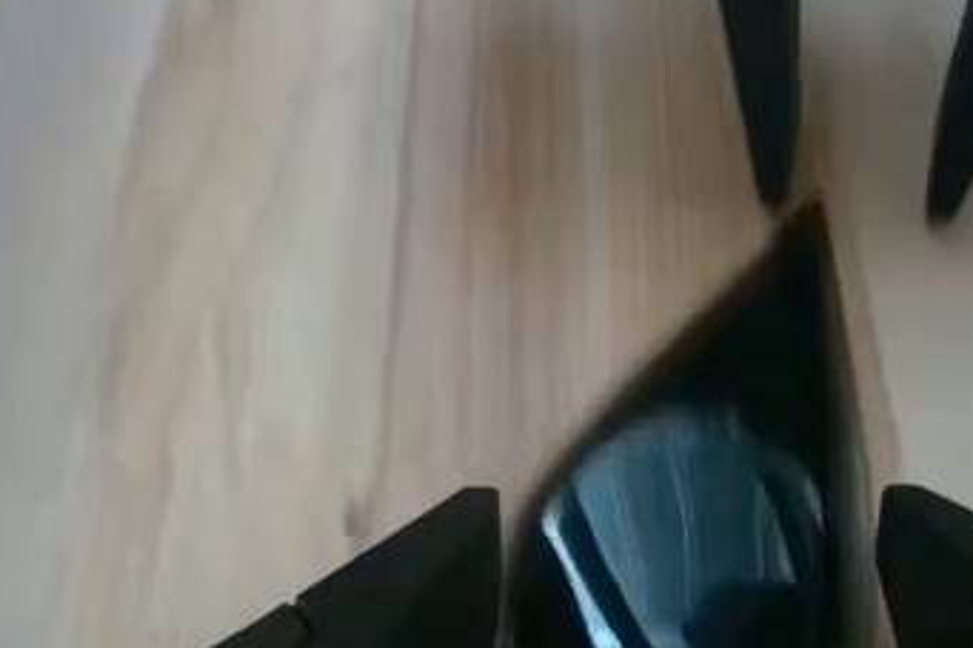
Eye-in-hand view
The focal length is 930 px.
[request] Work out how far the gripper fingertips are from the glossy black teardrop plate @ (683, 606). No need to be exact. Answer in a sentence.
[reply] The Euclidean distance from the gripper fingertips to the glossy black teardrop plate @ (683, 606) is 1 cm.
